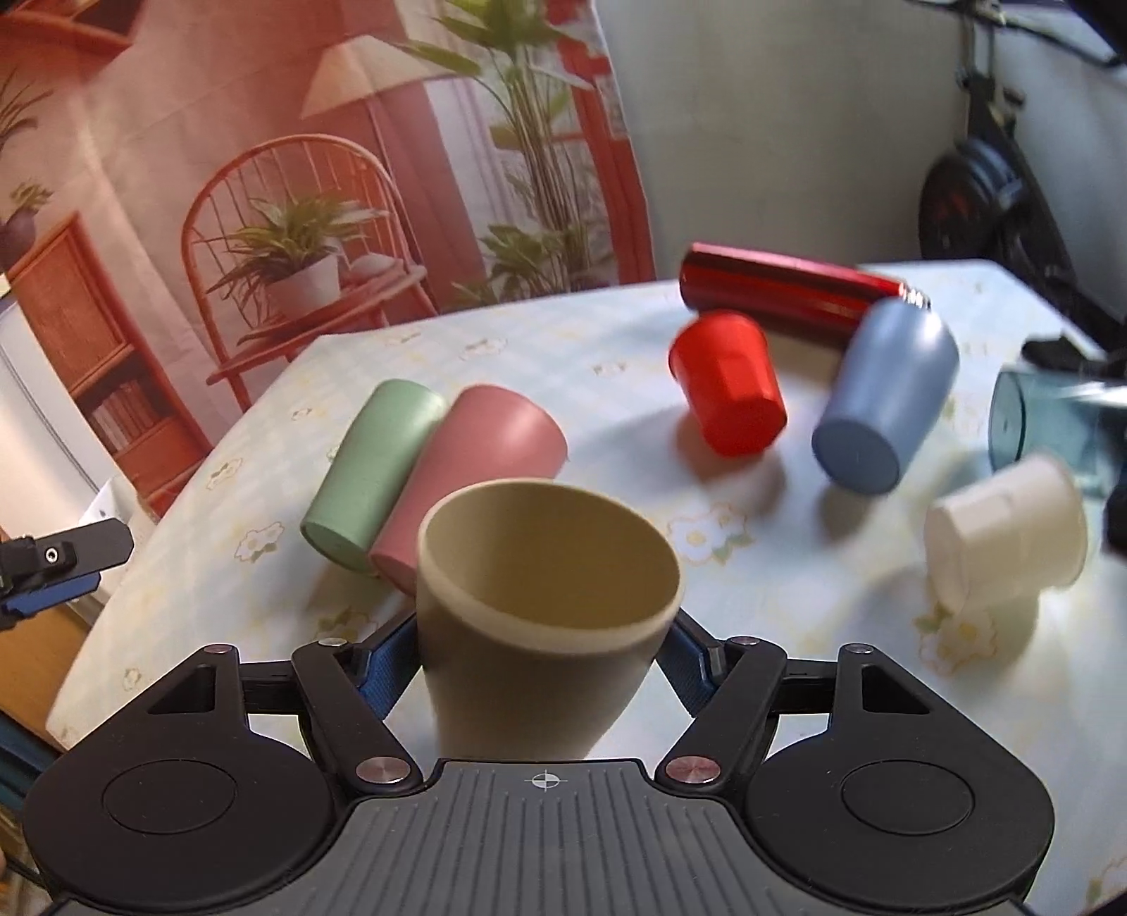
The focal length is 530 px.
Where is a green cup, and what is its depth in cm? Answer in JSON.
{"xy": [373, 462], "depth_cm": 26.9}
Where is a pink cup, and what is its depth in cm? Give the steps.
Location: (494, 434)
Edges: (371, 549), (539, 407)
Size in the image = √((539 - 371)² + (549 - 407)²) = 220 px
Physical size ≈ 10.4 cm
Distance = focal length × physical size / size in the image = 530 × 10.4 / 220 = 25.1 cm
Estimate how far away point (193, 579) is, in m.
0.33
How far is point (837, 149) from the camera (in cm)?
95.4
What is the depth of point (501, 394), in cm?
25.5
